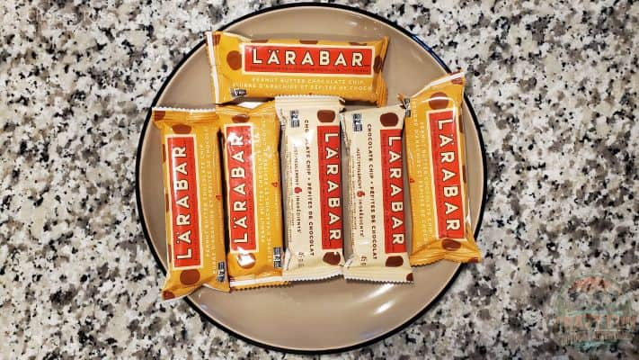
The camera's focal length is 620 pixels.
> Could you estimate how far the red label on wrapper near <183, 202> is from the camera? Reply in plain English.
In this image, the depth of the red label on wrapper near <183, 202> is roughly 45.8 cm.
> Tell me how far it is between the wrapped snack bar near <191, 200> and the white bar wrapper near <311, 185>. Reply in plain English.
The wrapped snack bar near <191, 200> and the white bar wrapper near <311, 185> are 8.9 cm apart.
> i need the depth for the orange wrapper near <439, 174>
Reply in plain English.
Seen from the camera, the orange wrapper near <439, 174> lies at a depth of 46.9 cm.
